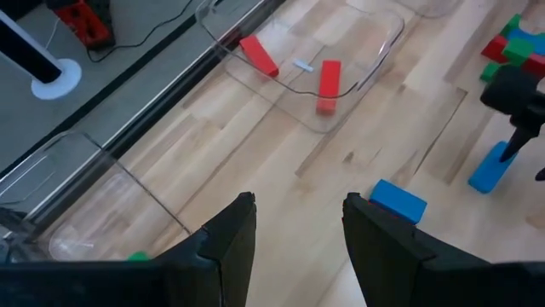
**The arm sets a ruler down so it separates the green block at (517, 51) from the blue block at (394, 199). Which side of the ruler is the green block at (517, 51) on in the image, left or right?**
right

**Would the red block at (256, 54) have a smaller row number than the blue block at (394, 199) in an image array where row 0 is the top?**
yes

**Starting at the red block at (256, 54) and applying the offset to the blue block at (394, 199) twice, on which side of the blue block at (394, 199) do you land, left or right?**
right

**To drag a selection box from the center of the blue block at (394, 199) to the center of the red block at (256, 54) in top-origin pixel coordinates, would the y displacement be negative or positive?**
negative

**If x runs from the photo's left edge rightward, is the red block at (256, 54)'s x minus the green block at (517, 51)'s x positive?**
no

